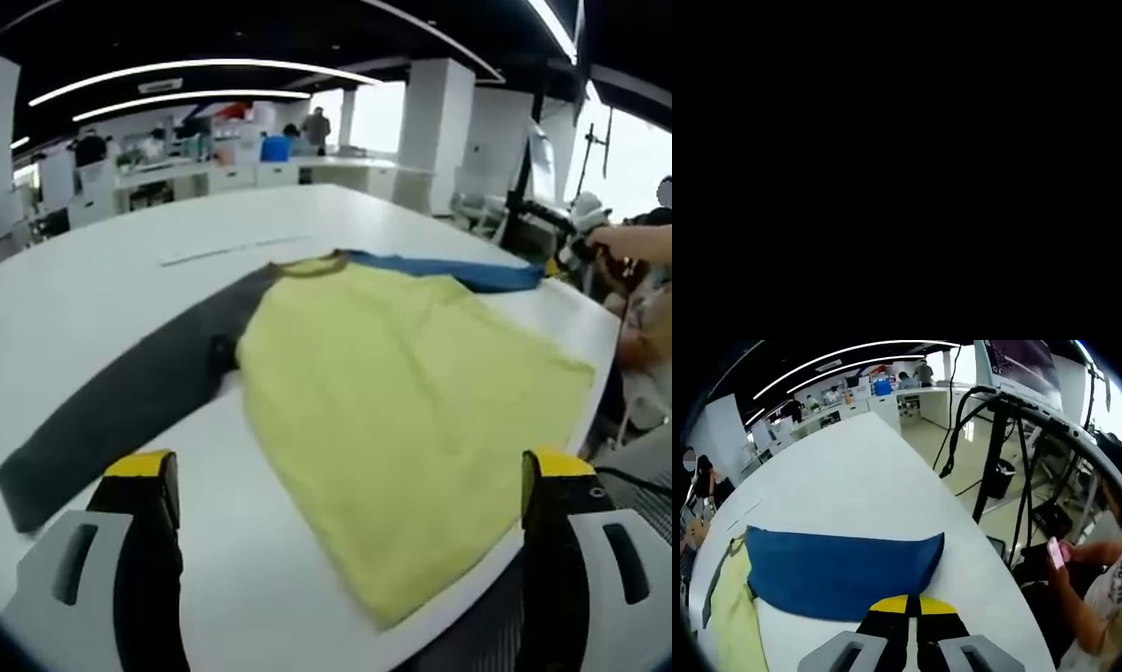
If I'm looking through this camera, how far away is the blue sleeve @ (x=839, y=573)? -> 16.0 cm.
Distance of pixel (x=927, y=427) from camera < 600 cm? Answer yes or no. -> Yes.
From where this photo was taken, how far away is pixel (x=1006, y=518)? -> 103.9 cm.
Estimate depth: pixel (x=1003, y=520). -> 103.1 cm.
What's nearer the camera in this picture, pixel (x=859, y=523) or pixel (x=821, y=562)? -> Pixel (x=821, y=562).
